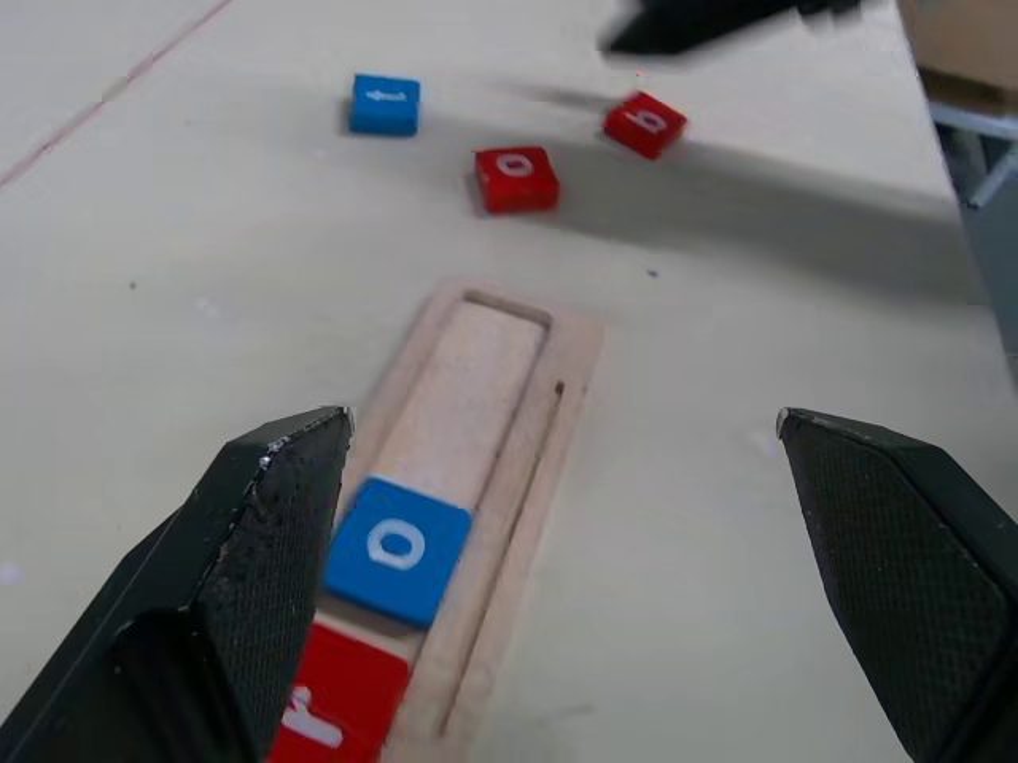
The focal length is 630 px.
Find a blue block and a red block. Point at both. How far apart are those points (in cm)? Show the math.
Blue block: pixel (401, 539), depth ≈ 16.0 cm
Red block: pixel (641, 123), depth ≈ 28.1 cm
Gap across the image ≈ 17.9 cm
Depth gap = 28.1 - 16.0 = 12.1 cm
Straight-line distance = √(gap across the image² + depth gap²) = √(17.9² + 12.1²) = 21.6 cm
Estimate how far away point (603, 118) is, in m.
0.290
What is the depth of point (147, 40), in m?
0.273
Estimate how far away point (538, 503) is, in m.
0.175
